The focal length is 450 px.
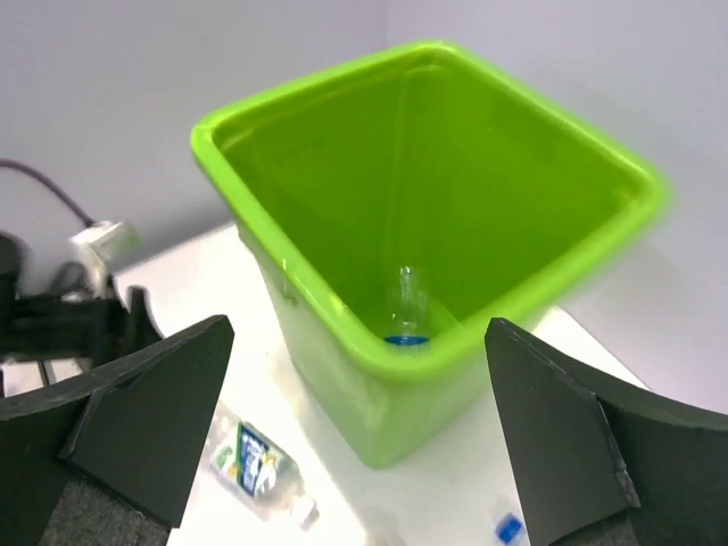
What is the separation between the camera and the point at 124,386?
88mm

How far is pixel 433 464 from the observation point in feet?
1.88

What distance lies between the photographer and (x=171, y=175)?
72.3 centimetres

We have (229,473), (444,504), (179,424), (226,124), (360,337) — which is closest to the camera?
(179,424)

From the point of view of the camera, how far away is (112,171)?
25.99 inches

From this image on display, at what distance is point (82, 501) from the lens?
0.250ft

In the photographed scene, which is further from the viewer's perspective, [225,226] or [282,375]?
[225,226]

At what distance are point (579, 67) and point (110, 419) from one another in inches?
22.82

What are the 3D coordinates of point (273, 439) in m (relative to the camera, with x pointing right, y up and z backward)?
(-0.132, -0.223, -0.584)

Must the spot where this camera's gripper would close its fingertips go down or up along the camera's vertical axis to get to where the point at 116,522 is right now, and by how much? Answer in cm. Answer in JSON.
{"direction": "down", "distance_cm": 3.1}

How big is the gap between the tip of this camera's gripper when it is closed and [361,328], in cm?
11.8

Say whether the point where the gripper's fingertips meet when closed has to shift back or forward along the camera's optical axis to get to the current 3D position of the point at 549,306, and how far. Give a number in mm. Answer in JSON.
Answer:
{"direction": "forward", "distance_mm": 142}

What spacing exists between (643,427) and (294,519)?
55.9 cm

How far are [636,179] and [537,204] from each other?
106 millimetres

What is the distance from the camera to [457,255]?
600 mm

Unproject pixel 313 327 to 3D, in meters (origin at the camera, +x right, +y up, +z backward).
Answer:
(-0.049, -0.047, -0.364)

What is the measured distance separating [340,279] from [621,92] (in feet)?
1.34

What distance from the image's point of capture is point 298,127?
436 millimetres

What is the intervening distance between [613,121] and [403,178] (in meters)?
0.25

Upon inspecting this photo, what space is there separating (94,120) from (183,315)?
302mm

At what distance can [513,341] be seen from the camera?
0.12 metres

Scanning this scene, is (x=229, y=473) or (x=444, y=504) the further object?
(x=444, y=504)

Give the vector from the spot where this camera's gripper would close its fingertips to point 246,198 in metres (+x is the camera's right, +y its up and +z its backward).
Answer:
(-0.088, 0.071, -0.178)

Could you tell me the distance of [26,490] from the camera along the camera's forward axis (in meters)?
0.07

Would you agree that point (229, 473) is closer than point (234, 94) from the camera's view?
Yes

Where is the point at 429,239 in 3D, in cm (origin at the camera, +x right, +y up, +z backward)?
(7.9, 4.3, -63.8)

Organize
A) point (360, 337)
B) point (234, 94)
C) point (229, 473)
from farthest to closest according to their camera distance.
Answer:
point (234, 94) → point (229, 473) → point (360, 337)
